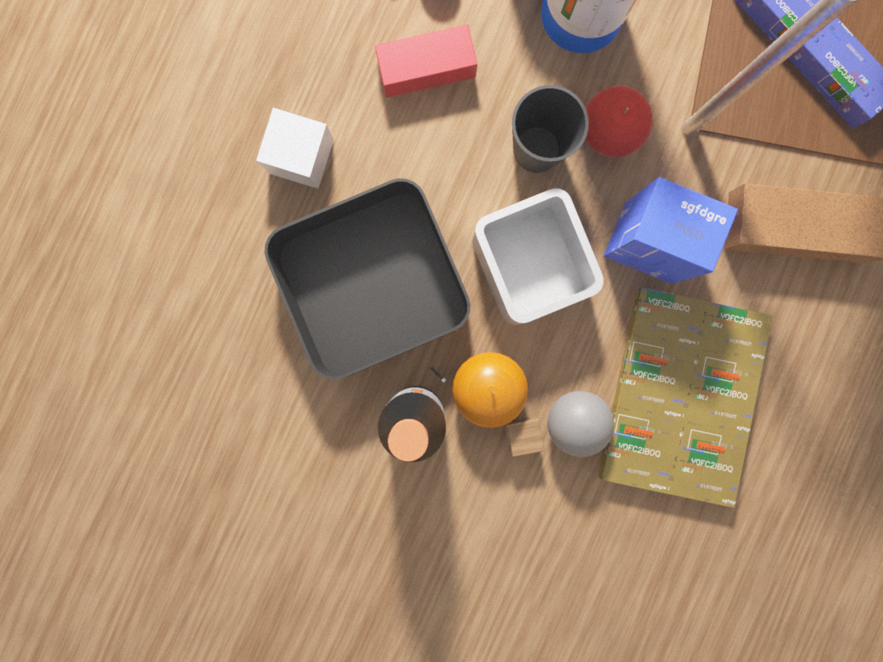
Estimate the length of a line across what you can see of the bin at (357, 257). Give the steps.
Real span ≈ 16.9 cm
Edges: (335, 204), (399, 354)
Span in the image = √((399 − 335)² + (354 − 204)²) = 163 px
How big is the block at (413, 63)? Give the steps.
Real span ≈ 9.8 cm
Edges: (380, 71), (474, 50)
Span in the image = √((474 − 380)² + (71 − 50)²) = 96 px
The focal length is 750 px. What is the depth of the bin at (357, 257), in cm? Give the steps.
Depth = focal length × real span / span in the image = 750 × 16.9 / 163 = 77.8 cm
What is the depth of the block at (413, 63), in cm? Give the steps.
Depth = focal length × real span / span in the image = 750 × 9.8 / 96 = 76.6 cm
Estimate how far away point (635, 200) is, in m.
0.748
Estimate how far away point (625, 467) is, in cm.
77.6
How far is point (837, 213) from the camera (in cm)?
76.0
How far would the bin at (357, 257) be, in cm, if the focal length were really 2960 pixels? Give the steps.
Depth = focal length × real span / span in the image = 2960 × 16.9 / 163 = 306.9 cm
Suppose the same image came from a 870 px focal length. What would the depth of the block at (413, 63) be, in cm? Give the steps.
Depth = focal length × real span / span in the image = 870 × 9.8 / 96 = 88.8 cm
